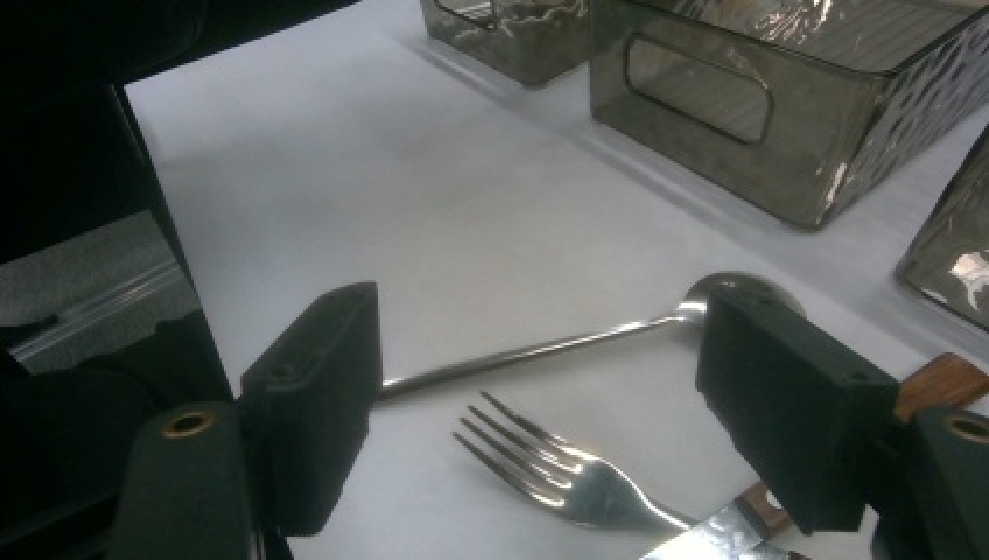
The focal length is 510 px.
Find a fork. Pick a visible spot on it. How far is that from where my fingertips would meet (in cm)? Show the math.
Where the fingertips would meet: pixel (534, 310), depth ≈ 11.2 cm
Fork: pixel (572, 481), depth ≈ 17.1 cm
Ahead = object depth - fingertip depth = 17.1 - 11.2 = 5.9 cm
Right of the fingertips ≈ 1.8 cm
Down from the fingertips ≈ 6.1 cm
Total distance = sqrt(ahead^2 + right^2 + down^2) = sqrt(5.9^2 + 1.8^2 + 6.1^2) = 8.7 cm
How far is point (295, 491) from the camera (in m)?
0.07
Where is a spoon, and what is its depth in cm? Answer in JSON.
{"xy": [689, 313], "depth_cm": 20.5}
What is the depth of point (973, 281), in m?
0.18
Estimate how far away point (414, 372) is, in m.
0.21
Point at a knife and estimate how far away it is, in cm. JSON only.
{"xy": [950, 381], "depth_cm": 16.6}
